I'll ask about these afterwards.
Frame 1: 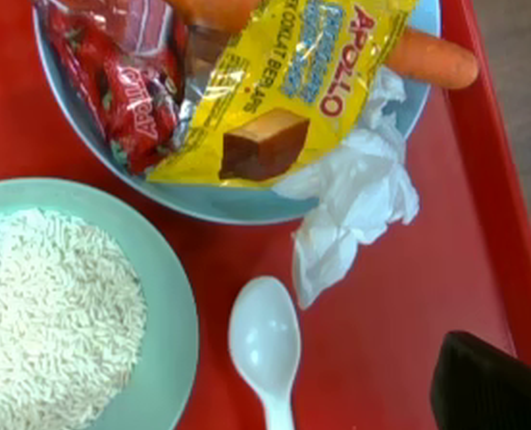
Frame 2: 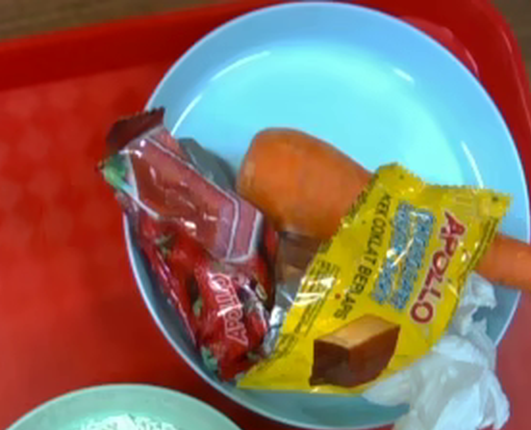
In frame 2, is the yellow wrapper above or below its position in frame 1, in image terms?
below
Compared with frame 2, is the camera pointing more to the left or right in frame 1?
right
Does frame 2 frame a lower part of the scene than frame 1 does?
no
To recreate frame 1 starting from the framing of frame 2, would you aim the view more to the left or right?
right
